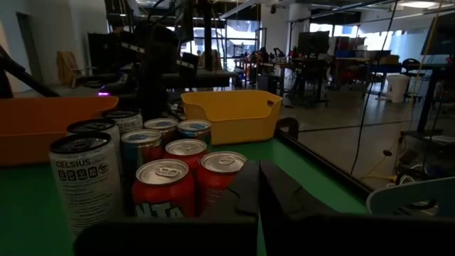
The distance from the fingertips to the dark can seen at (x=87, y=186) is 7.5 inches.
The axial distance from the jaws to the red can seen at (x=163, y=197) is 3.5 inches.
To line up with the red can seen at (x=163, y=197), the gripper must shift left.
